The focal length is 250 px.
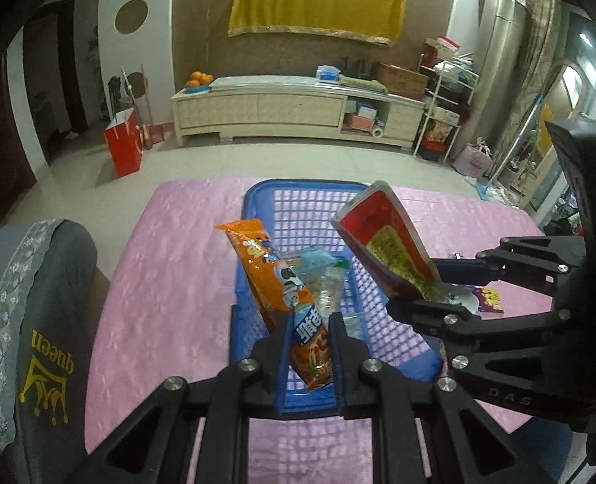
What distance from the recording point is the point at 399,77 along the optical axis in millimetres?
1259

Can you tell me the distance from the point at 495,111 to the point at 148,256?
2.22m

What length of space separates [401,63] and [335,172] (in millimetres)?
1112

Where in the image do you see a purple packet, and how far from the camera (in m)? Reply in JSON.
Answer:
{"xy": [491, 300], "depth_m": 0.331}

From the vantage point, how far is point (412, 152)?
5.382 feet

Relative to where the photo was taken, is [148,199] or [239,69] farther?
[239,69]

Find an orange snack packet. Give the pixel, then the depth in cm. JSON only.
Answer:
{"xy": [273, 282], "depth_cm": 12.1}

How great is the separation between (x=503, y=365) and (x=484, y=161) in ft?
6.60

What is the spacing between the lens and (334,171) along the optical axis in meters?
1.34

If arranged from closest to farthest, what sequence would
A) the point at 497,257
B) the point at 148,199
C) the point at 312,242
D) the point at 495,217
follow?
the point at 497,257, the point at 312,242, the point at 495,217, the point at 148,199

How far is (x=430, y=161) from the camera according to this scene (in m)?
1.60

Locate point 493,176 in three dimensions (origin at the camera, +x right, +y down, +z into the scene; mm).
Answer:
(1471, -521, 1370)

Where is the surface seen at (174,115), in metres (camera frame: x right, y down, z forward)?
(-0.806, -0.825, 1.288)

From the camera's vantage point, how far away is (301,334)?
0.11 metres

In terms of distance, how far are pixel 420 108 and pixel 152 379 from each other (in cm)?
187.6

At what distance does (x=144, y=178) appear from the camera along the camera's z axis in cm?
122.3

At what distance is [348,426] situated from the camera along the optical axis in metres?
0.22

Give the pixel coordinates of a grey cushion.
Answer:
(33, 326)

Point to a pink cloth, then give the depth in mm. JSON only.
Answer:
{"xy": [165, 274], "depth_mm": 339}

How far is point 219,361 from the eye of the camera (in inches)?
10.36

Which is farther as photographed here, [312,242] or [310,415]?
[312,242]

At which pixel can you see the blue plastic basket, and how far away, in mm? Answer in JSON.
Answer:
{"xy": [305, 188], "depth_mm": 306}
